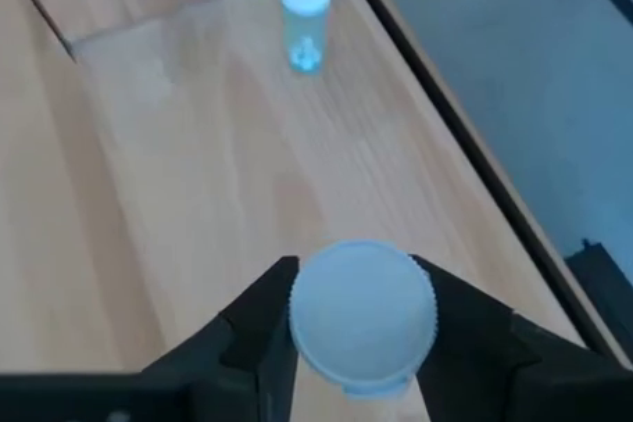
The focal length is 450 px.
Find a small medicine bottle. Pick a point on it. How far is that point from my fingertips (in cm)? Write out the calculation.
Where the fingertips would meet: at (350, 271), depth ~ 10.9 cm
Small medicine bottle: at (363, 314), depth ~ 8.0 cm
Ahead = object depth - fingertip depth = 8.0 - 10.9 = -2.9 cm
Right of the fingertips ~ -0.1 cm
Down from the fingertips ~ 0.3 cm
Straight-line distance = sqrt(ahead**2 + right**2 + down**2) = sqrt((-2.9)**2 + (-0.1)**2 + 0.3**2) = 2.9 cm
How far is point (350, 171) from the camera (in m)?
0.27
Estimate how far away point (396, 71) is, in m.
0.29
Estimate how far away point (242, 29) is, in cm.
30.3
